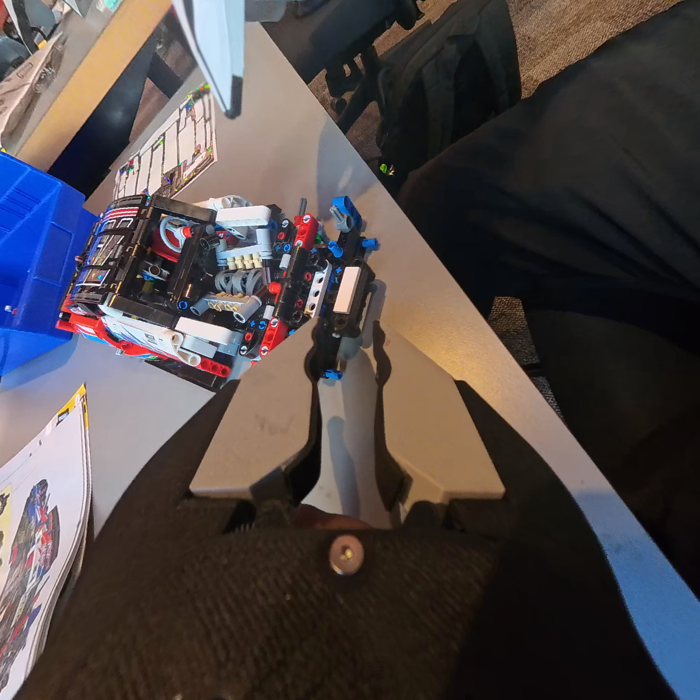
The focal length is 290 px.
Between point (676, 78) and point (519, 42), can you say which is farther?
point (519, 42)

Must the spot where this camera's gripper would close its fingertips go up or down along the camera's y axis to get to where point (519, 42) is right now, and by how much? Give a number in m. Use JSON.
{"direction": "up", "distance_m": 0.993}

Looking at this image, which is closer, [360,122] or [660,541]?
[660,541]

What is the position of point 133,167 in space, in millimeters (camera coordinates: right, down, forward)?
(-295, -249, 399)

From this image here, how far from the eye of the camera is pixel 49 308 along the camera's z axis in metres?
0.33

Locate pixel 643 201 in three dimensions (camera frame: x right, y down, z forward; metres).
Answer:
(0.211, -0.107, 0.212)

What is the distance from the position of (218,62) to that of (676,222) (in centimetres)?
29.5

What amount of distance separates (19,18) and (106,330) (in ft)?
2.08

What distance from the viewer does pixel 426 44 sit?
1.746ft

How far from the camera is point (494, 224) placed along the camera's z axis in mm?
289

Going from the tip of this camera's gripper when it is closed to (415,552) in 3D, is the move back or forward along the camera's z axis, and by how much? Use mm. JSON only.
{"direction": "back", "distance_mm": 102}

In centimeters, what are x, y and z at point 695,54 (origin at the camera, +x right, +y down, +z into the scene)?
(23.0, -19.7, 19.6)

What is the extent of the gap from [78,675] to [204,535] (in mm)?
20

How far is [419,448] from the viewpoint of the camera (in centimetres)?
7.2

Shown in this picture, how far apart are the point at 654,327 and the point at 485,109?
633 mm

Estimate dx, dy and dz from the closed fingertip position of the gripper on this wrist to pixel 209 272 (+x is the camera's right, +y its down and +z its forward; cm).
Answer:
(-8.8, -3.3, 3.1)

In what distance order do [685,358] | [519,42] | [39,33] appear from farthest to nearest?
[519,42], [39,33], [685,358]

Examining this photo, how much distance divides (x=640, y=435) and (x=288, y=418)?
308mm

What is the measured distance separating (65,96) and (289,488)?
1.889ft

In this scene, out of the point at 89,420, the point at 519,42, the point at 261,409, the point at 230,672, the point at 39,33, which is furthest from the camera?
the point at 519,42

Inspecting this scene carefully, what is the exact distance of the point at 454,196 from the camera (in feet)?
1.00

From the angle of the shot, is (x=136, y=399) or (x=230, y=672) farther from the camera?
(x=136, y=399)

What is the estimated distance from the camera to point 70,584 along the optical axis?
20.7 cm

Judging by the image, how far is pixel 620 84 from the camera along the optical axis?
0.21 m

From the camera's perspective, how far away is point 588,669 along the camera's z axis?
0.04 metres

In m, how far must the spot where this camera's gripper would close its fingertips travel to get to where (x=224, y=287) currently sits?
0.09

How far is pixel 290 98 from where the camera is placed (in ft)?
0.87
